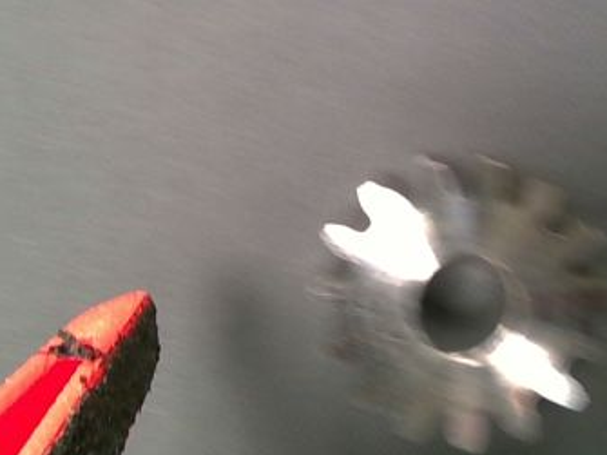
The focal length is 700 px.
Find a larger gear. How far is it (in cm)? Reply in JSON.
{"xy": [466, 294], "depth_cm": 12.2}
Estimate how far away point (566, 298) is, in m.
0.12
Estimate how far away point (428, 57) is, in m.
0.13
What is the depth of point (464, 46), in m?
0.13
